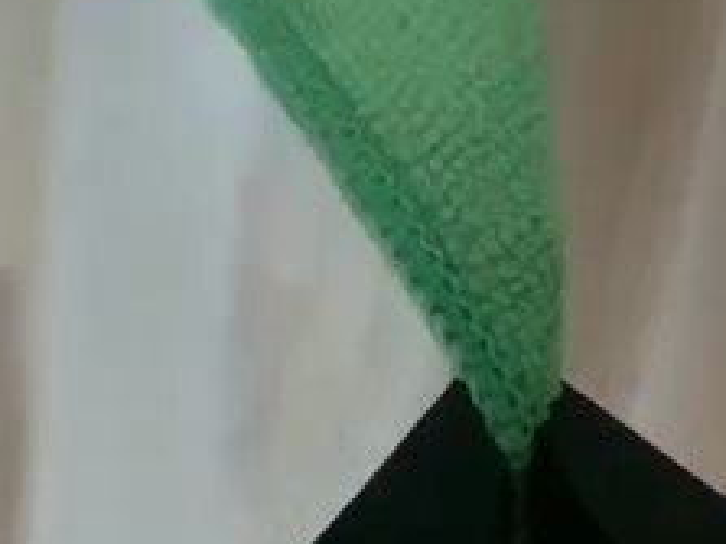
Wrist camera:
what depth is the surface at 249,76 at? 21.0 cm or so.
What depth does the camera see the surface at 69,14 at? Approximately 21.3 cm.
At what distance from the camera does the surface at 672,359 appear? The surface at 672,359 sits about 21.2 cm away.
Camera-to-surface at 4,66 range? I'd estimate 21.9 cm.
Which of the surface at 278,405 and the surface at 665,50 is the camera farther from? Looks like the surface at 278,405.
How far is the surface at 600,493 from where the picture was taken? Roughly 7.6 cm.
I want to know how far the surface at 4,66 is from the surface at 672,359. Roughly 14.9 cm.
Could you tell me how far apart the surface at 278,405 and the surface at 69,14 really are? Best guess: 9.2 cm.
